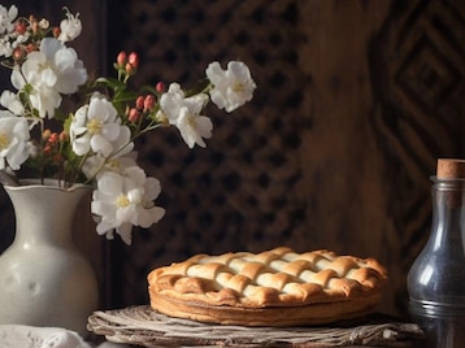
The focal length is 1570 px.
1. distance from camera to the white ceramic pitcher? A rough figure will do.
roughly 1.6 m
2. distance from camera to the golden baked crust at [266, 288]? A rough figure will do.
roughly 1.5 m
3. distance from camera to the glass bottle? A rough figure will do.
roughly 1.5 m
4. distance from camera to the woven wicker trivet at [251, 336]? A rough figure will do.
roughly 1.5 m
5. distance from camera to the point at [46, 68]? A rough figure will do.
roughly 1.6 m
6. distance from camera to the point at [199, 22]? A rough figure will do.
roughly 1.9 m
